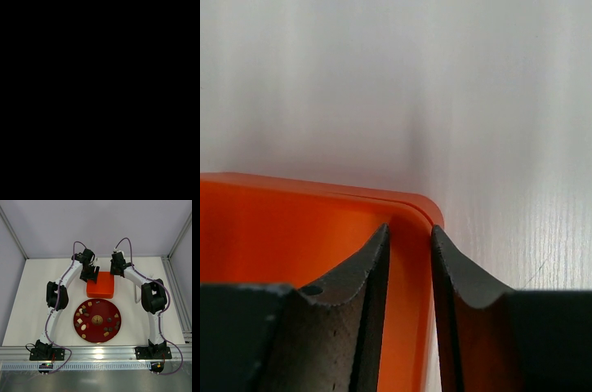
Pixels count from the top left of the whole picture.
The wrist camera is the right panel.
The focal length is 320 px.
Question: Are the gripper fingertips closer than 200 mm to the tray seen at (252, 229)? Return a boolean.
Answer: True

